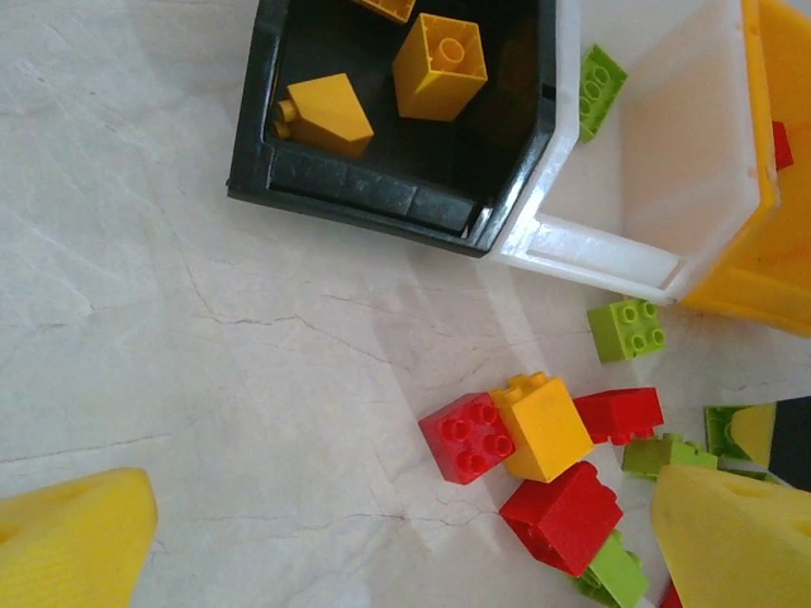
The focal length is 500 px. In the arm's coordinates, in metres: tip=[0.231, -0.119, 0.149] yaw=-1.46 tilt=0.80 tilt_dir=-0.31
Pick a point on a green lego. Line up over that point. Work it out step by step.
Green lego: at (626, 329)
Going straight down, the gripper lands at: (279, 464)
Error right in the image: about 0.180 m
Error up in the image: about 0.066 m
Image right, in the arm's axes = (cos(yaw), sin(yaw)) = (cos(-1.46), sin(-1.46)) = (0.111, -0.994)
Image up, in the arm's axes = (-sin(yaw), cos(yaw)) = (0.994, 0.111)
Move = error right * image right + error up * image up = 0.180 * (0.111, -0.994) + 0.066 * (0.994, 0.111) = (0.086, -0.172) m
Target = tip + move = (0.231, -0.119) + (0.086, -0.172) = (0.317, -0.291) m
Distance to move = sqrt(0.086^2 + (-0.172)^2) = 0.192 m
Lined up already (within 0.02 m)? 0.192 >= 0.02, so no
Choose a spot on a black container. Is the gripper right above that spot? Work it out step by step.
Black container: at (327, 37)
Going straight down, the gripper lands at: (279, 464)
Error right in the image: about 0.012 m
Error up in the image: about 0.215 m
Image right, in the arm's axes = (cos(yaw), sin(yaw)) = (cos(-1.46), sin(-1.46)) = (0.111, -0.994)
Image up, in the arm's axes = (-sin(yaw), cos(yaw)) = (0.994, 0.111)
Move = error right * image right + error up * image up = 0.012 * (0.111, -0.994) + 0.215 * (0.994, 0.111) = (0.215, 0.012) m
Target = tip + move = (0.231, -0.119) + (0.215, 0.012) = (0.446, -0.107) m
Distance to move = sqrt(0.215^2 + 0.012^2) = 0.215 m
Lined up (within 0.02 m)? 0.215 >= 0.02, so no
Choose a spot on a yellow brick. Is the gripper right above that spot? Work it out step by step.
Yellow brick: at (539, 412)
Going straight down, the gripper lands at: (279, 464)
Error right in the image: about 0.110 m
Error up in the image: about 0.021 m
Image right, in the arm's axes = (cos(yaw), sin(yaw)) = (cos(-1.46), sin(-1.46)) = (0.111, -0.994)
Image up, in the arm's axes = (-sin(yaw), cos(yaw)) = (0.994, 0.111)
Move = error right * image right + error up * image up = 0.110 * (0.111, -0.994) + 0.021 * (0.994, 0.111) = (0.033, -0.107) m
Target = tip + move = (0.231, -0.119) + (0.033, -0.107) = (0.264, -0.226) m
Distance to move = sqrt(0.033^2 + (-0.107)^2) = 0.112 m
Lined up (within 0.02 m)? 0.112 >= 0.02, so no
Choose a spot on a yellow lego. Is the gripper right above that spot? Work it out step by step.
Yellow lego: at (440, 70)
Going straight down, the gripper lands at: (279, 464)
Error right in the image: about 0.060 m
Error up in the image: about 0.183 m
Image right, in the arm's axes = (cos(yaw), sin(yaw)) = (cos(-1.46), sin(-1.46)) = (0.111, -0.994)
Image up, in the arm's axes = (-sin(yaw), cos(yaw)) = (0.994, 0.111)
Move = error right * image right + error up * image up = 0.060 * (0.111, -0.994) + 0.183 * (0.994, 0.111) = (0.189, -0.039) m
Target = tip + move = (0.231, -0.119) + (0.189, -0.039) = (0.420, -0.158) m
Distance to move = sqrt(0.189^2 + (-0.039)^2) = 0.193 m
Lined up (within 0.02 m)? 0.193 >= 0.02, so no
